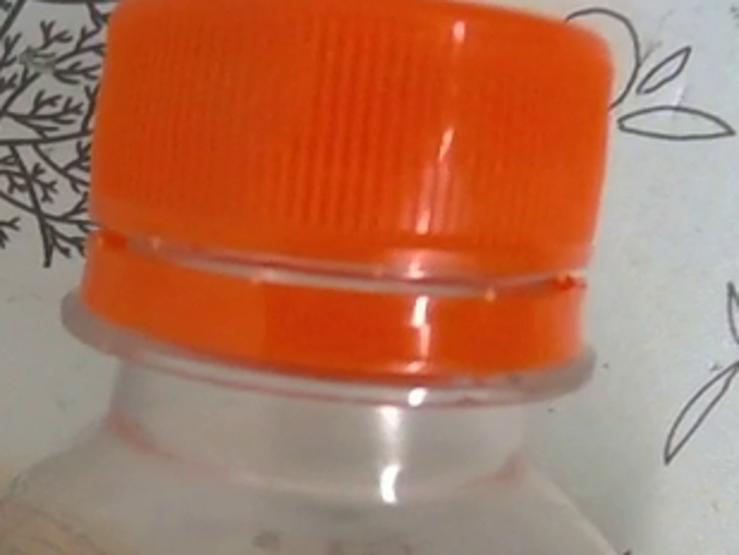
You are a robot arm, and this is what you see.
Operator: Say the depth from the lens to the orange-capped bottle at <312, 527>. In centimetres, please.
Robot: Maybe 7.2 cm.
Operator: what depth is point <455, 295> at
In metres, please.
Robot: Roughly 0.071 m from the viewpoint.
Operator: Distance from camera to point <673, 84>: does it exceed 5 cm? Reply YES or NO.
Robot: YES
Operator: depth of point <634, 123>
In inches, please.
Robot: Around 3.6 in.
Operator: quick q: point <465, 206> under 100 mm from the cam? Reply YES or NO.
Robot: YES
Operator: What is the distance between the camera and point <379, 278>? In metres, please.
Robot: It's about 0.068 m away.
